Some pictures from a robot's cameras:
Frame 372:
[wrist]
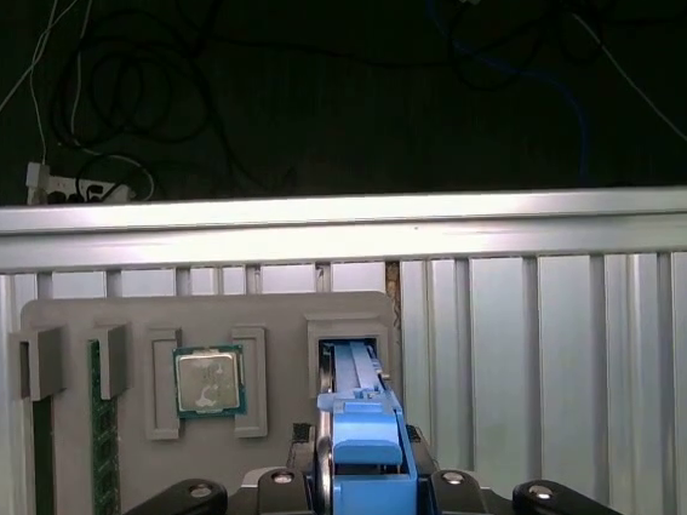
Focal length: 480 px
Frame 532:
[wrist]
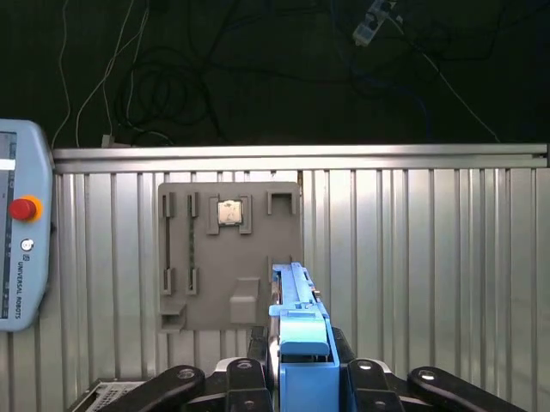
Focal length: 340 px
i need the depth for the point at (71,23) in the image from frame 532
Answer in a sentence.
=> The distance between the lens and the point at (71,23) in the image from frame 532 is 1345 mm.
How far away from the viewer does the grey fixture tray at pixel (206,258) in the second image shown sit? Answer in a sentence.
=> The z-distance from the camera to the grey fixture tray at pixel (206,258) in the second image shown is 503 mm.
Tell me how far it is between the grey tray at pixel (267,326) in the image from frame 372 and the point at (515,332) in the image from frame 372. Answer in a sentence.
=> The estimated distance from the point at (515,332) in the image from frame 372 to the grey tray at pixel (267,326) in the image from frame 372 is 144 mm.
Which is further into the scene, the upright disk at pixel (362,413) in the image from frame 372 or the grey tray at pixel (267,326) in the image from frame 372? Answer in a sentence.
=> Ranking the upright disk at pixel (362,413) in the image from frame 372 and the grey tray at pixel (267,326) in the image from frame 372 by depth, the farther comes out as the grey tray.
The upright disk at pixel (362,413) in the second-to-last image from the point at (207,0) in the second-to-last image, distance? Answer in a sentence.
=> The estimated distance from the point at (207,0) in the second-to-last image to the upright disk at pixel (362,413) in the second-to-last image is 1199 mm.
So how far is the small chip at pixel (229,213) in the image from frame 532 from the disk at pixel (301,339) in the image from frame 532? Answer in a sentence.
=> The actual distance between the small chip at pixel (229,213) in the image from frame 532 and the disk at pixel (301,339) in the image from frame 532 is close to 379 mm.
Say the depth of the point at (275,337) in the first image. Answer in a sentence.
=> The distance between the lens and the point at (275,337) in the first image is 267 mm.
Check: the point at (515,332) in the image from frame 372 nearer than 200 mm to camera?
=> no
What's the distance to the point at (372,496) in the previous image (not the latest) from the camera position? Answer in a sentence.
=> The image puts the point at (372,496) in the previous image (not the latest) at a depth of 112 mm.
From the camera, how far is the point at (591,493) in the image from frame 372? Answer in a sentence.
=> The point at (591,493) in the image from frame 372 lies at roughly 287 mm from the camera.
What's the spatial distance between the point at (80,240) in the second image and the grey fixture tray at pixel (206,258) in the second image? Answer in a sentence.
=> The real-world distance between the point at (80,240) in the second image and the grey fixture tray at pixel (206,258) in the second image is approximately 193 mm.
